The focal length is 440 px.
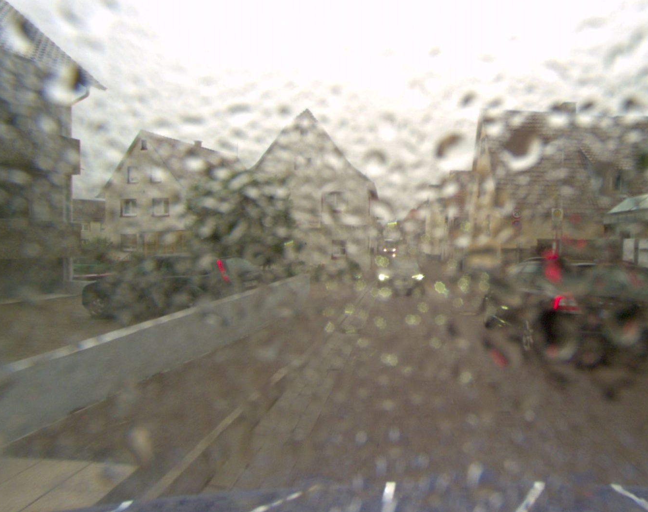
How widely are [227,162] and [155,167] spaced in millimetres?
7528

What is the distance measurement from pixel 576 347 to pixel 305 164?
23.2 m

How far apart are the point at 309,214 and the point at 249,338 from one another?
63.5ft

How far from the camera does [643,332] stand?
187 inches

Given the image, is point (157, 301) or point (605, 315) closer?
point (605, 315)

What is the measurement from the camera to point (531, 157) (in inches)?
945

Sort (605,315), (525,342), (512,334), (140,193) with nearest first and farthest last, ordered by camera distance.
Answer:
1. (605,315)
2. (525,342)
3. (512,334)
4. (140,193)

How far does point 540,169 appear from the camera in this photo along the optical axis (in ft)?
77.0

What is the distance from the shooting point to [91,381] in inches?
161

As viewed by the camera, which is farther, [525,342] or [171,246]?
[171,246]

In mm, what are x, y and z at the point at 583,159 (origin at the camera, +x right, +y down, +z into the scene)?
(15174, -5626, 23586)

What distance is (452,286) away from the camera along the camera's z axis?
20609mm

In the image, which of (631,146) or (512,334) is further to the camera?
(631,146)

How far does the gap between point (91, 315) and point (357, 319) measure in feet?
20.0

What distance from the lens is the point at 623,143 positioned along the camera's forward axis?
2410 cm

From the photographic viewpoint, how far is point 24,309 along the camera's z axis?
13.9 m

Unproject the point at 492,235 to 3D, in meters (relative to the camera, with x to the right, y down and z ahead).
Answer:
(9.89, -1.17, 24.33)

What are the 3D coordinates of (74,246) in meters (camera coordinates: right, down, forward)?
(-7.99, -0.29, 16.04)

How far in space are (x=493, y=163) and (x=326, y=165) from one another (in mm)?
9729

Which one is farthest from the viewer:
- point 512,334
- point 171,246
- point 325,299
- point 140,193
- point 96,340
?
point 140,193

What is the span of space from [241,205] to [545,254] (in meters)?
15.3

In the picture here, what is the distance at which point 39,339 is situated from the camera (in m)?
9.48

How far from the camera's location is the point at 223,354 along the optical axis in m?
6.67
